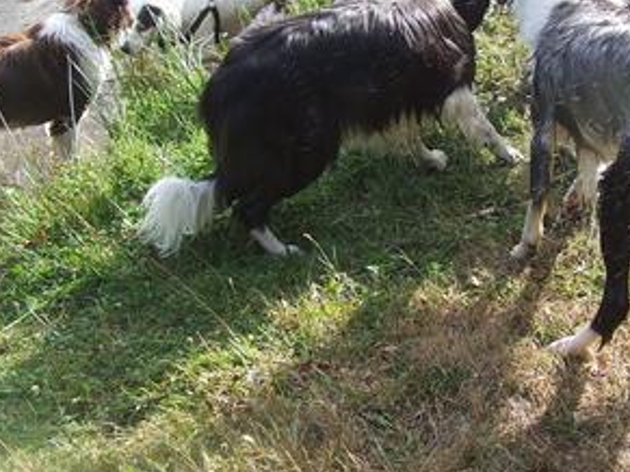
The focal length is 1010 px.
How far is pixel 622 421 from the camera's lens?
3096 millimetres

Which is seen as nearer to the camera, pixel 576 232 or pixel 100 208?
pixel 576 232

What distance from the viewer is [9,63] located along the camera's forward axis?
5.38 metres

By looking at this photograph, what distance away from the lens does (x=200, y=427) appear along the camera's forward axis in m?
3.27

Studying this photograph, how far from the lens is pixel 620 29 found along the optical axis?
3.32m

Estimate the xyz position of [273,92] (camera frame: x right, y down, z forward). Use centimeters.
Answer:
(-16, -56, 391)

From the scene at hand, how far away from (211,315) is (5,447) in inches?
33.4

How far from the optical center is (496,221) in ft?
13.3

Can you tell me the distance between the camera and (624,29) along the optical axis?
10.8 ft

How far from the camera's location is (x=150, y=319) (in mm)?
3972

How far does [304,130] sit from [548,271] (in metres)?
1.10

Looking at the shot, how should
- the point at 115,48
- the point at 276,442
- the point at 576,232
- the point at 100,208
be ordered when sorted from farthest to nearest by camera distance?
the point at 115,48
the point at 100,208
the point at 576,232
the point at 276,442

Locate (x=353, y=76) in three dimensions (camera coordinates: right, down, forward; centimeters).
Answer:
(16, -64, 400)

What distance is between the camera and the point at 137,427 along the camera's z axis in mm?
3376

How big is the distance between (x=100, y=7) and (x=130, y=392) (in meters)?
2.74

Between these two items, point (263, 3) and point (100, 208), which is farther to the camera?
point (263, 3)

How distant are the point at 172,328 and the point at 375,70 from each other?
129 centimetres

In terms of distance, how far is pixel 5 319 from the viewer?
433 cm

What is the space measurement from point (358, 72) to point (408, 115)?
359 millimetres

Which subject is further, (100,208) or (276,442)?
(100,208)

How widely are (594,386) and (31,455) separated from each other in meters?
1.81

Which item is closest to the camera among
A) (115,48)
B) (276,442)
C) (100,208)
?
(276,442)

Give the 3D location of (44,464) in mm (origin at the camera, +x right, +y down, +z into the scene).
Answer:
(-842, 711, 3285)
